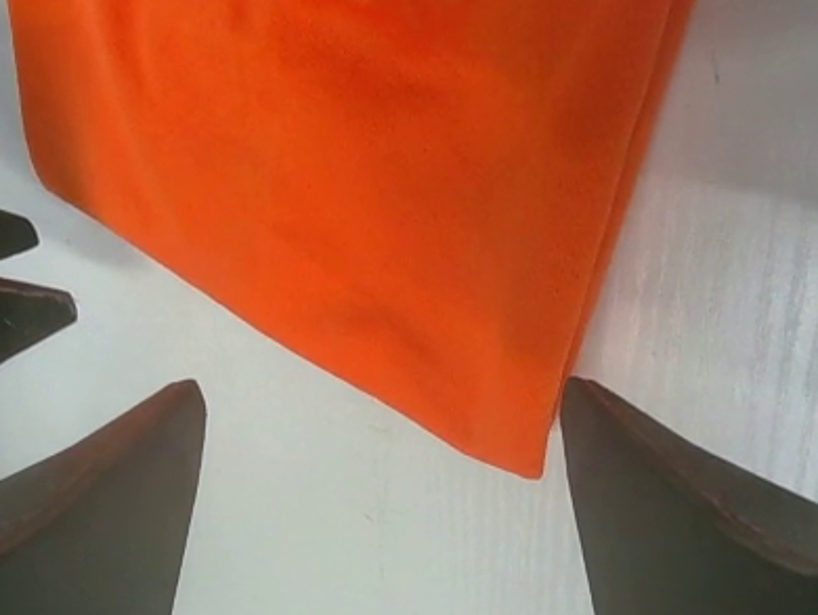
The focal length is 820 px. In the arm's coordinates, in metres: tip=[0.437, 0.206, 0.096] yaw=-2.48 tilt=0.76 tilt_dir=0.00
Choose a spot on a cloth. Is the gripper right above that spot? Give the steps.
Cloth: pixel (347, 47)
Where the gripper would land: (560, 263)
Error right in the picture ≈ -0.060 m
Error up in the picture ≈ 0.047 m
Picture right, in the arm's axes = (cos(yaw), sin(yaw)) = (cos(-2.48), sin(-2.48)) = (-0.789, -0.614)
Picture up, in the arm's axes = (-sin(yaw), cos(yaw)) = (0.614, -0.789)
Move = error right · picture right + error up · picture up = -0.060 · (-0.789, -0.614) + 0.047 · (0.614, -0.789) = (0.076, 0.000) m
Goal = tip + move = (0.437, 0.206) + (0.076, 0.000) = (0.513, 0.206) m
Length of the move = √(0.076² + 0.000²) = 0.076 m
Lined up (within 0.02 m)? 0.076 ≥ 0.02, so no
